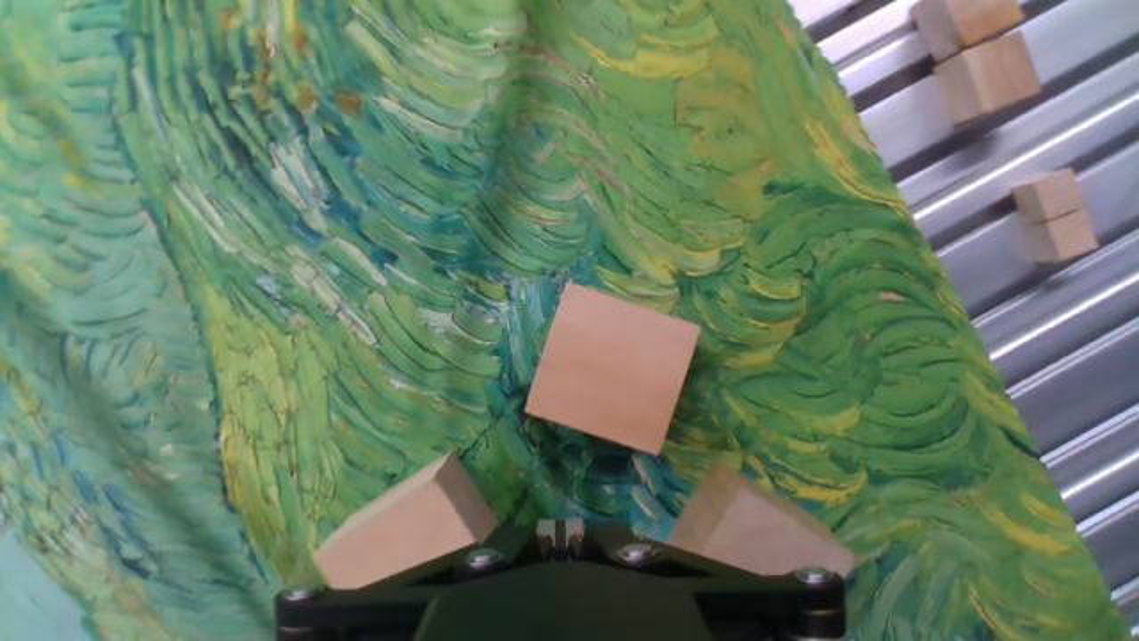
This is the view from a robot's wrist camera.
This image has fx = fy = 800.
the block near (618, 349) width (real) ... 2.3 inches
